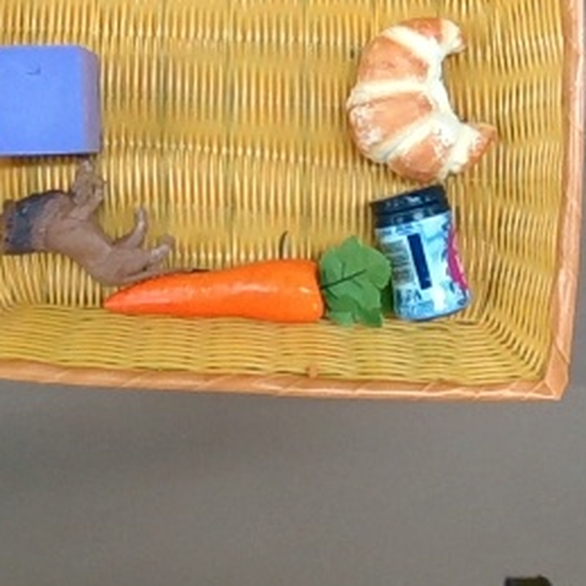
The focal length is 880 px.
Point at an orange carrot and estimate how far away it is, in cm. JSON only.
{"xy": [274, 293], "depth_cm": 54.8}
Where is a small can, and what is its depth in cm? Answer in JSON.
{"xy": [410, 225], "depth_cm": 52.9}
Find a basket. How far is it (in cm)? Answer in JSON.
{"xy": [225, 5], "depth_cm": 55.3}
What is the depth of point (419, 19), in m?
0.525
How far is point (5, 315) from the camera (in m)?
0.561
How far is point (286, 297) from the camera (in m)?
0.546
